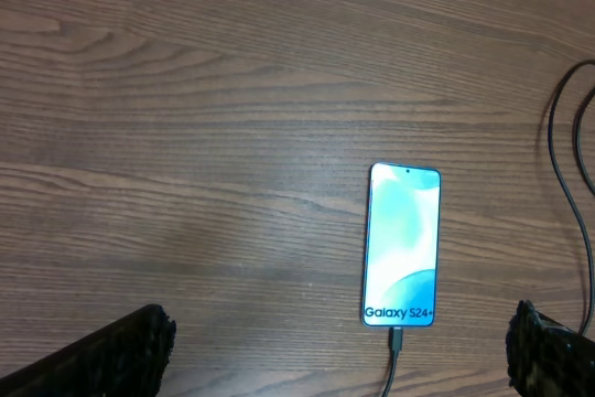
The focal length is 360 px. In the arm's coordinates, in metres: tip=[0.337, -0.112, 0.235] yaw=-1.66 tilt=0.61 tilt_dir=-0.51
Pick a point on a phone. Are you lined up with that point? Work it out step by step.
Phone: pixel (399, 299)
Where the gripper would land if lowered vertically: (271, 259)
Gap right in the picture: about 0.121 m
Gap up in the picture: about -0.038 m
Picture right, in the arm's axes = (cos(yaw), sin(yaw)) = (cos(-1.66), sin(-1.66)) = (-0.089, -0.996)
Picture up, in the arm's axes = (-sin(yaw), cos(yaw)) = (0.996, -0.089)
Move = gap right * picture right + gap up * picture up = 0.121 * (-0.089, -0.996) + (-0.038) * (0.996, -0.089) = (-0.049, -0.117) m
Target = tip + move = (0.337, -0.112) + (-0.049, -0.117) = (0.288, -0.229) m
Distance to move = sqrt((-0.049)^2 + (-0.117)^2) = 0.127 m
Lined up (within 0.02 m)? 0.127 >= 0.02, so no
